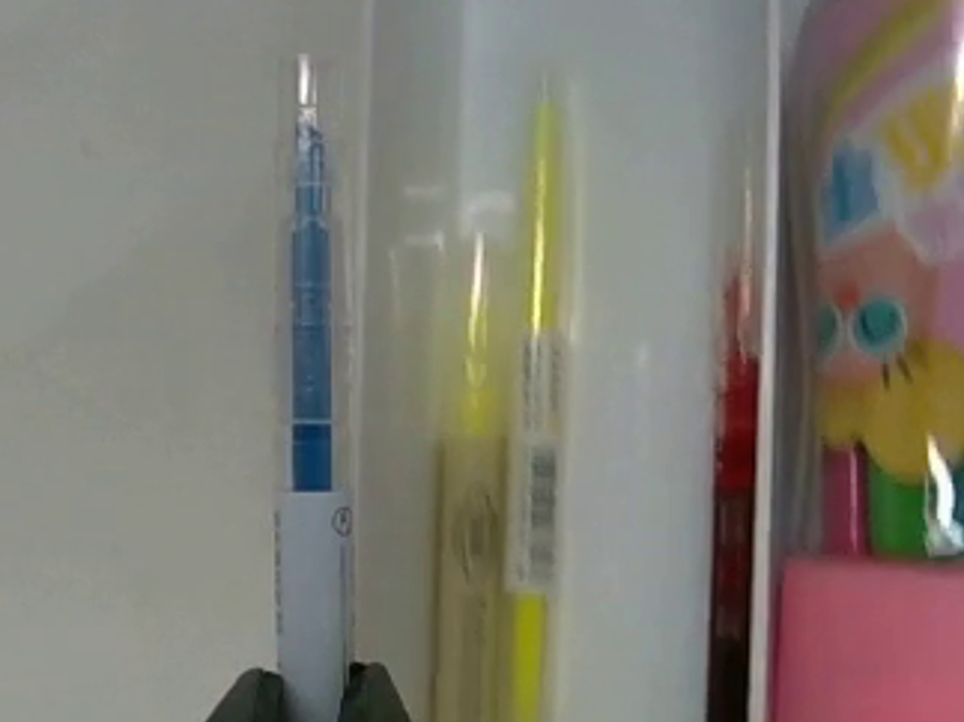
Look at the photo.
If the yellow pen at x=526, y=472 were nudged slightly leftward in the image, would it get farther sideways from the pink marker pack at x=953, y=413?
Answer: Yes.
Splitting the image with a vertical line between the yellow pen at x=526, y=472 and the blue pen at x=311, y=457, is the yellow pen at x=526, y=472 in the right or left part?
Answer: Right.
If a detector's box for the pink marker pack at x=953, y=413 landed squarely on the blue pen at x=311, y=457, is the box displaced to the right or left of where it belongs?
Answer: Left.
